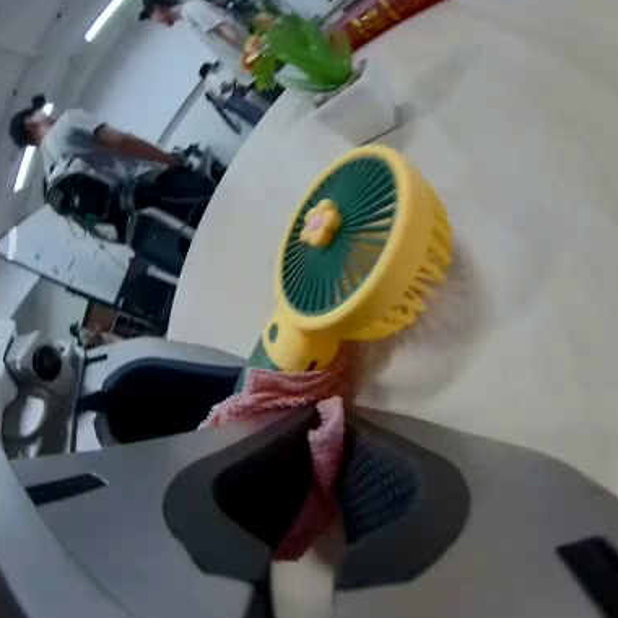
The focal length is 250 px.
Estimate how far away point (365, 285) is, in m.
0.08
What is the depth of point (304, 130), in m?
0.31
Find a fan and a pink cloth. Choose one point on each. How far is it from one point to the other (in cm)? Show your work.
Fan: pixel (366, 248), depth ≈ 8.4 cm
Pink cloth: pixel (269, 389), depth ≈ 8.9 cm
Difference across the image ≈ 6.4 cm
Depth difference = 8.9 − 8.4 = 0.5 cm
Distance = √(difference across the image² + depth difference²) = √(6.4² + 0.5²) = 6.4 cm
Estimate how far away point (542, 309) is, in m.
0.07
